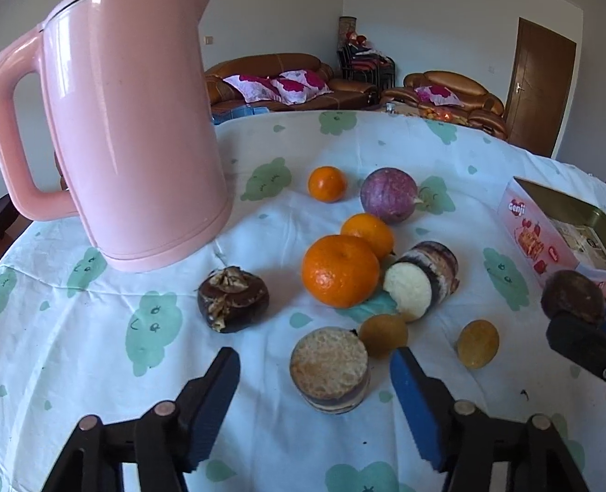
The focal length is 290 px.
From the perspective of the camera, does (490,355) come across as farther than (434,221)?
No

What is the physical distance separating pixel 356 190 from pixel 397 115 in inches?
5.19

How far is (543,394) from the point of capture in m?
0.112

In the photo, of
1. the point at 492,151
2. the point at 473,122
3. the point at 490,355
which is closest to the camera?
the point at 490,355

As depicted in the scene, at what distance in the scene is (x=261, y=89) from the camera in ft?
6.718

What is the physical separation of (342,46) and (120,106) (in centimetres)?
438.0

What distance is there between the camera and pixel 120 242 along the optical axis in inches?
7.51

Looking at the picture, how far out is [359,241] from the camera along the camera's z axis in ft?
0.568

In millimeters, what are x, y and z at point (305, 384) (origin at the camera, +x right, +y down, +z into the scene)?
(1, 57, 108)

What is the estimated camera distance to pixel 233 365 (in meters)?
0.104

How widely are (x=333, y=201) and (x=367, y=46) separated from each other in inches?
171.68

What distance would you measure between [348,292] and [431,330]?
6.0cm

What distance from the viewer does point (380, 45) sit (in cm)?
338.1

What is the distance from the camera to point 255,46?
251.0 cm

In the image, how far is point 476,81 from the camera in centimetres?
293.4

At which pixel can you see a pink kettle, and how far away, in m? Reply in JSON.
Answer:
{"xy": [136, 120], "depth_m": 0.153}

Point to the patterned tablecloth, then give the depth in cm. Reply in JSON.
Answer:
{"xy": [275, 472], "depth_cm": 9.9}

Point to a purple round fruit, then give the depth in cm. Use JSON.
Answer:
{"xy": [389, 194], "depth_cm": 21.9}

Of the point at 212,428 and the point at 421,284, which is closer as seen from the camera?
the point at 212,428

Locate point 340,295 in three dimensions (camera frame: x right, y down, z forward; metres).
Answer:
(0.021, 0.028, 0.160)
